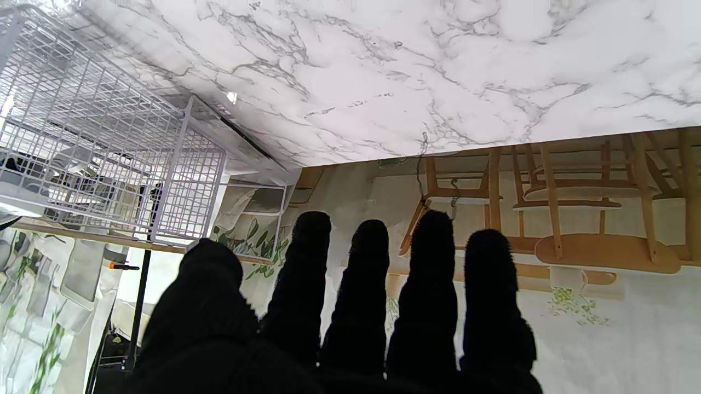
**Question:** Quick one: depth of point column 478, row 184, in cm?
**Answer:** Approximately 63cm.

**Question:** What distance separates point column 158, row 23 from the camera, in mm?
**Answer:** About 246mm.

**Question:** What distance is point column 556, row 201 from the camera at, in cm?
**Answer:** The camera is 54cm from point column 556, row 201.

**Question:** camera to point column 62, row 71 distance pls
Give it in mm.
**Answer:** Somewhere near 338mm.

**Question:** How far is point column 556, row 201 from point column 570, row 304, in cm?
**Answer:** Somewhere around 19cm.

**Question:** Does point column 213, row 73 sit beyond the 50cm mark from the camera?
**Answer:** No.

